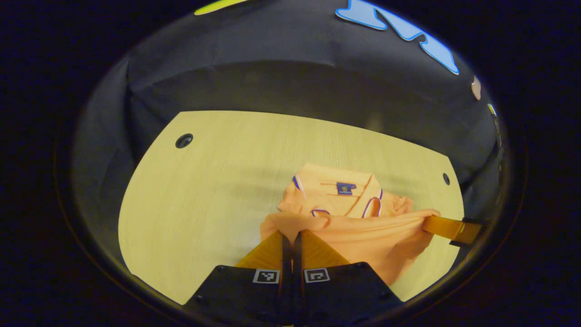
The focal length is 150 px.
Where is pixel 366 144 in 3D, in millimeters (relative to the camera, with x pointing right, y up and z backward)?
(221, 76, -381)

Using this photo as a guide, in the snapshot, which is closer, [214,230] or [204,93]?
[214,230]

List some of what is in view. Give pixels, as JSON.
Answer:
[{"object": "orange shirt", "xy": [358, 226]}]

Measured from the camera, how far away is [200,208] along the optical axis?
0.245m

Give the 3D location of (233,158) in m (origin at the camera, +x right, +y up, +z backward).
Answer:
(-0.135, 0.024, -0.323)

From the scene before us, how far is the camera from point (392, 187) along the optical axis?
0.965ft

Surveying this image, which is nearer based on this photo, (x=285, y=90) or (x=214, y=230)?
(x=214, y=230)

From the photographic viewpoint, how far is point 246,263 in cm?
7.5

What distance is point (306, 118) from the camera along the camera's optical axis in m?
0.421

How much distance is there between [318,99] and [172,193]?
465 mm

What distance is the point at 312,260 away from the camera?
8.2 centimetres

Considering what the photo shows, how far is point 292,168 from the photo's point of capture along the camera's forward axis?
0.318 meters

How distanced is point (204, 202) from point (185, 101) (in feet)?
1.450

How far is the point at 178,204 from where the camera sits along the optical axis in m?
0.240

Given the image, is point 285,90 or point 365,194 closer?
point 365,194

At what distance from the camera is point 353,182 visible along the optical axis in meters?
0.296

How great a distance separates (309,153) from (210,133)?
0.286 metres

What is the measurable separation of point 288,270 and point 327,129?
40.2 cm
